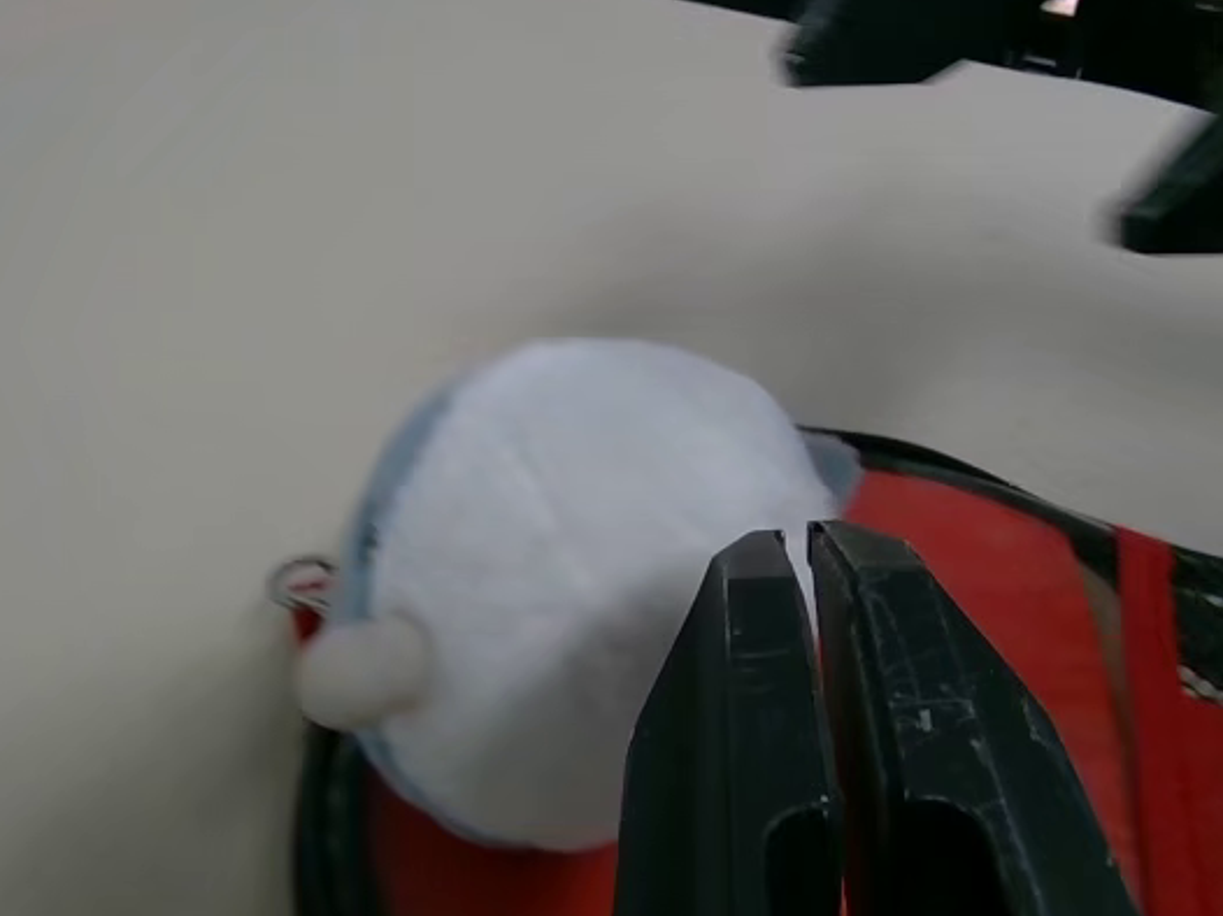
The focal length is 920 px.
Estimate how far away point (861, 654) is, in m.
0.07
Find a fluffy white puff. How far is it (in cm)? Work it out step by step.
Location: (580, 482)
Opposite edges: (403, 789), (717, 365)
Span in the image = √((717 − 403)² + (789 − 365)²) = 528 px
True span ≈ 7.5 cm
Depth = focal length × true span / span in the image = 920 × 7.5 / 528 = 13.1 cm
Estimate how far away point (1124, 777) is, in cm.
16.5
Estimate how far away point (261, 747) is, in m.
0.17
